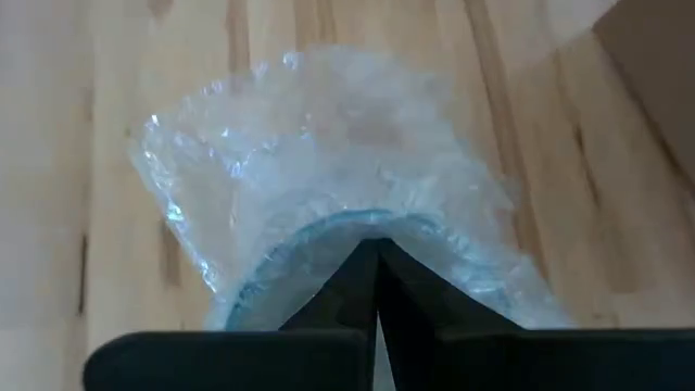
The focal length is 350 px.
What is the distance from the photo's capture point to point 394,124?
23.0 centimetres

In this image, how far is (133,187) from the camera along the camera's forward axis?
0.626ft

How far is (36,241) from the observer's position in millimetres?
176

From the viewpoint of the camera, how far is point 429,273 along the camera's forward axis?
80 mm

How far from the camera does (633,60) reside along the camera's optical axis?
26.7 centimetres

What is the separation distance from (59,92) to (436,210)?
228 mm

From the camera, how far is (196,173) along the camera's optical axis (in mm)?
199

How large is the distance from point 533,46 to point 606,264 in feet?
0.552

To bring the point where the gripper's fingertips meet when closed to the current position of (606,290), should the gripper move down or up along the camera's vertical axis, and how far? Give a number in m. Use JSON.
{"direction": "down", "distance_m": 0.044}

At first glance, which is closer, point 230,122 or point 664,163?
point 230,122

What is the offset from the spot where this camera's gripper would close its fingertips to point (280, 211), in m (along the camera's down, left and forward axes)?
(-0.010, 0.048, 0.094)

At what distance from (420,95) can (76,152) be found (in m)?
0.208

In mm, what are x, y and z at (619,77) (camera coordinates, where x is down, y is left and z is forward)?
(-95, -218, 278)

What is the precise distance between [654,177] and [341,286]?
303mm

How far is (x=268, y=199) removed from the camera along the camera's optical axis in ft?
0.669

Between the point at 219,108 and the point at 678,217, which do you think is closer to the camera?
the point at 219,108

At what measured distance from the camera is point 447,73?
247 millimetres

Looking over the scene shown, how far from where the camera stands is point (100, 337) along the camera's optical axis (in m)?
0.173

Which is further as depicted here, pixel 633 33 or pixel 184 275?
pixel 633 33

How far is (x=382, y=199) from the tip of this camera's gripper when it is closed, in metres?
0.110

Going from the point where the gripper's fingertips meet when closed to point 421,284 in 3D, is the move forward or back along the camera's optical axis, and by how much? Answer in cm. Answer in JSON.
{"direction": "back", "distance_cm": 3.5}

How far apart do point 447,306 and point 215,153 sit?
0.174m

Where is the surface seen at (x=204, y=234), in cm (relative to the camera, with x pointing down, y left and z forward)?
(2.0, 7.8, 19.3)

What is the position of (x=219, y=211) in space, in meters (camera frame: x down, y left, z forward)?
(0.008, 0.071, 0.197)
